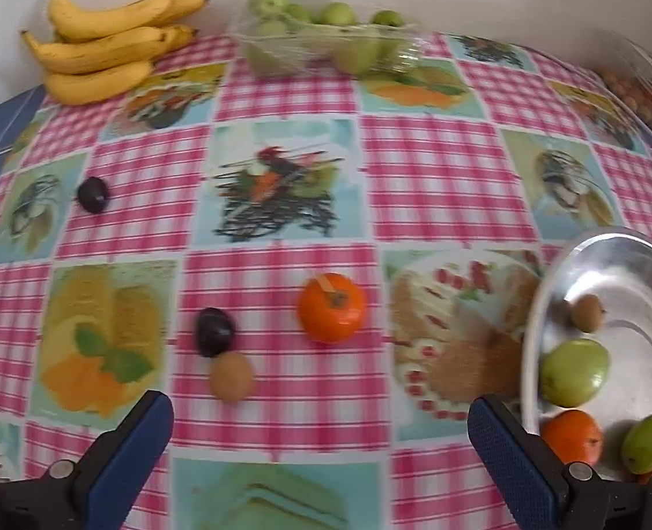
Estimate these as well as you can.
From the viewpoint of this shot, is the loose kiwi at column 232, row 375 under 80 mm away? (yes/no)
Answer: no
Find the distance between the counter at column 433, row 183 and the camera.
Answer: About 248 mm.
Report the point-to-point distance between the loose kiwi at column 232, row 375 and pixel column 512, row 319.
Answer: Roughly 169 mm.
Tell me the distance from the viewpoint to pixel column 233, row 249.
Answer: The camera is 224 mm from pixel column 233, row 249.
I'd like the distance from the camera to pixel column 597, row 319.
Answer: 178 mm.
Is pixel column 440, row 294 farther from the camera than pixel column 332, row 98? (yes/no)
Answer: no
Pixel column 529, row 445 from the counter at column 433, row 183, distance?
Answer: ~206 mm
